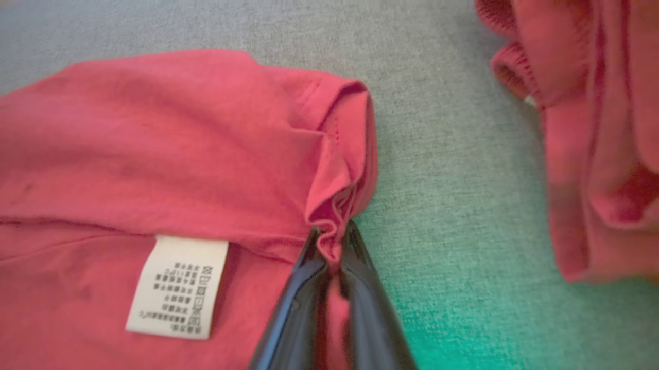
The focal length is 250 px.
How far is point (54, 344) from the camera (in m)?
0.092
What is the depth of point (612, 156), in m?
0.060
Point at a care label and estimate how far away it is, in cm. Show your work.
Pixel: (178, 285)
Opposite edges: (166, 336), (187, 238)
Size in pixels = sqrt((187 - 166)^2 + (336 - 238)^2) = 100 px
Real size ≈ 3.4 cm
Depth = focal length * real size / size in pixels = 250 * 3.4 / 100 = 8.5 cm
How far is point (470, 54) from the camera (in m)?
0.117
